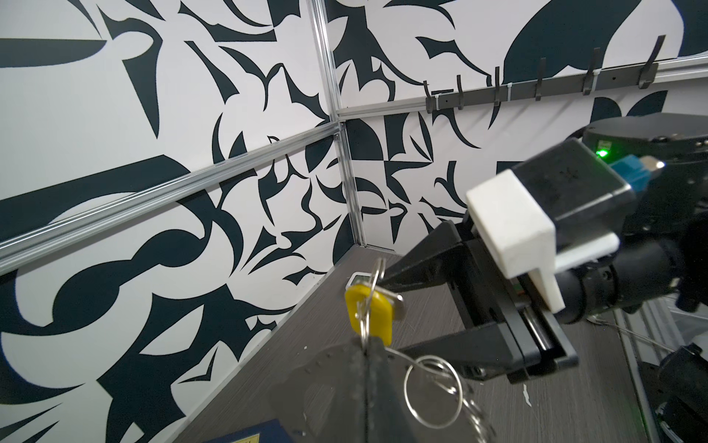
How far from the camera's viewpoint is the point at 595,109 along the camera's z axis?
49.8 cm

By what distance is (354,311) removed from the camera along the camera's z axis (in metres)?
0.106

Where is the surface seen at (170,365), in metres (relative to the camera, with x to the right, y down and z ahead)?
(-0.384, 0.287, 0.492)

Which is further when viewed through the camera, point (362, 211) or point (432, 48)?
point (362, 211)

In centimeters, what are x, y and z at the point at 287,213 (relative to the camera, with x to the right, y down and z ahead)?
(-21.6, 0.5, 70.8)

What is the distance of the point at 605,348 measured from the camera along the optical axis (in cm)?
48.0

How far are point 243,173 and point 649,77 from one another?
31.75 inches

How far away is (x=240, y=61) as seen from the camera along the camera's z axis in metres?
0.548

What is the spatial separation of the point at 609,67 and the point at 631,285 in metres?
0.515

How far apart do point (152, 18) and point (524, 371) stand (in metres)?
0.649

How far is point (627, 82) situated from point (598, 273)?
0.510 m

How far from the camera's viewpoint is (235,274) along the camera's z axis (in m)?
0.592

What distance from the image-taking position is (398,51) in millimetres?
646

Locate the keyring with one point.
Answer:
[432,391]

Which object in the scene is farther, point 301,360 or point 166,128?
point 301,360

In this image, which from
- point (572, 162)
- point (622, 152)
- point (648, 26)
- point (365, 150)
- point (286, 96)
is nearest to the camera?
point (572, 162)

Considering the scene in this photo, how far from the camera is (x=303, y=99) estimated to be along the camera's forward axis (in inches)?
28.03

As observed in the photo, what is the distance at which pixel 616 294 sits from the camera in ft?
0.526
